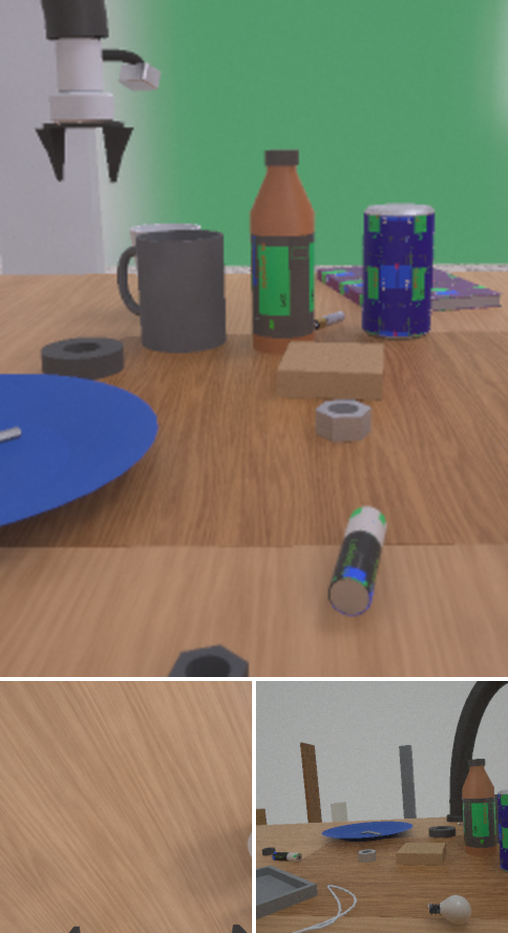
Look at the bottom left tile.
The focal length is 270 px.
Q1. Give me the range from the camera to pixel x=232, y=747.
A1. 9.4in

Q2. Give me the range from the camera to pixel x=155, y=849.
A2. 11.1in

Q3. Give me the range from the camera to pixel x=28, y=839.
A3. 11.0in

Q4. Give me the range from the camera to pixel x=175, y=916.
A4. 12.3in

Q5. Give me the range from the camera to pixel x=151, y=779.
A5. 9.9in

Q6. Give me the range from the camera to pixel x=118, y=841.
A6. 11.0in

